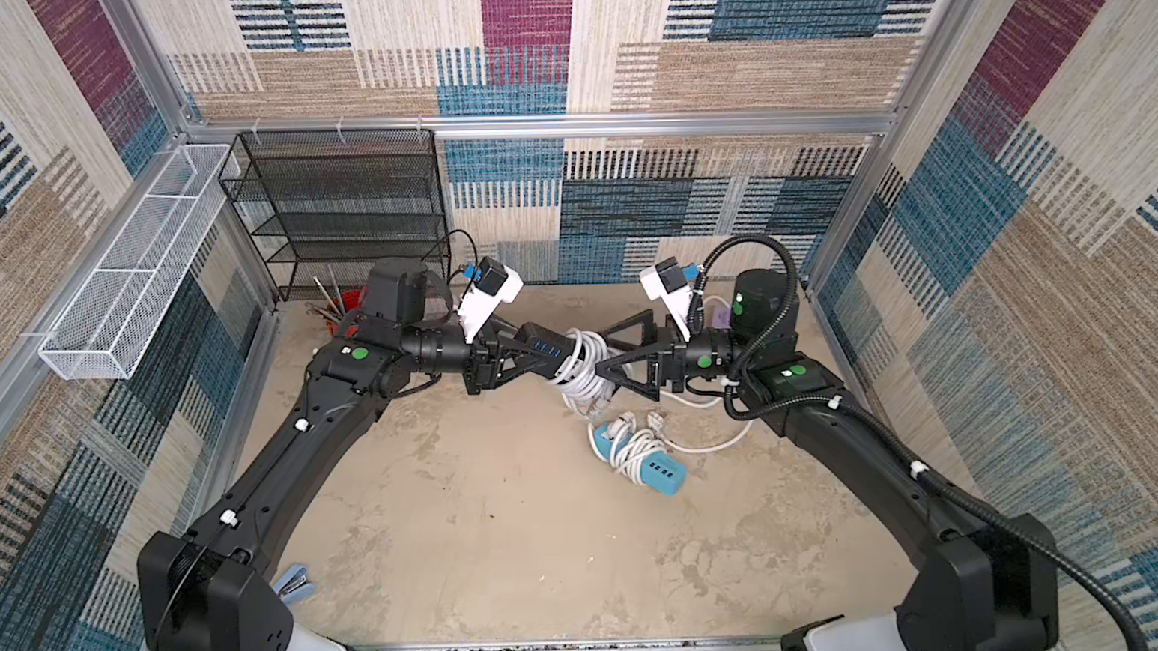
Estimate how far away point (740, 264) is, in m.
1.237
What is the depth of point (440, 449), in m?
0.995
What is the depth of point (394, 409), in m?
1.043
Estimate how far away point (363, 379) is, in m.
0.543
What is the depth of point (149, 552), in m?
0.419
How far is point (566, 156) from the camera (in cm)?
103.4
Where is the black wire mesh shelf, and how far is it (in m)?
(308, 200), 1.102 m
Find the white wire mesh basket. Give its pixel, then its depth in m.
(109, 326), 0.720 m
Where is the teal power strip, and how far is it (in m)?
(661, 473), 0.889 m
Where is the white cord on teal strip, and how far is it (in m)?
(621, 443), 0.915 m
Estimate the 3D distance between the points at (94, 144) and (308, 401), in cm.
55.1
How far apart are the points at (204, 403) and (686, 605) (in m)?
0.879
